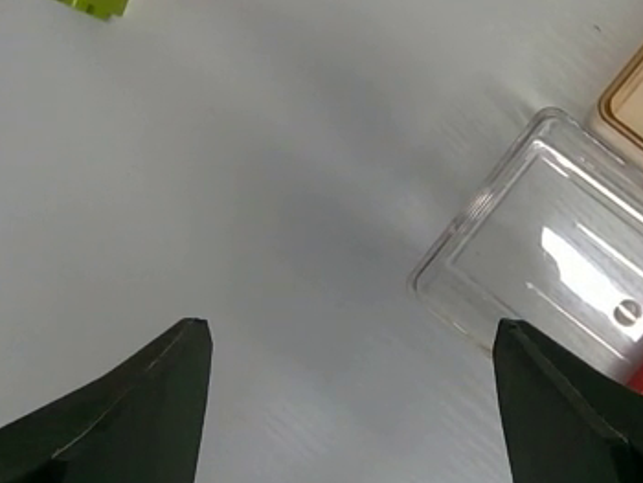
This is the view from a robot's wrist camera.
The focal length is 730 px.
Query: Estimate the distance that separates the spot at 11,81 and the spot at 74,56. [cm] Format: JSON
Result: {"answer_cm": 3.4}
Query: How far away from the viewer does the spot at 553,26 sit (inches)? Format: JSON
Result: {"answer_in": 11.4}
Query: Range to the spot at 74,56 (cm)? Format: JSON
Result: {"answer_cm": 33.8}
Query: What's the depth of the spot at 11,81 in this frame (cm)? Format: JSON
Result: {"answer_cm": 34.6}
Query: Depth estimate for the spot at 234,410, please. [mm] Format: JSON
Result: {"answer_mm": 333}
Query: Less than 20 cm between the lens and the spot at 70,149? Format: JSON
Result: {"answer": false}
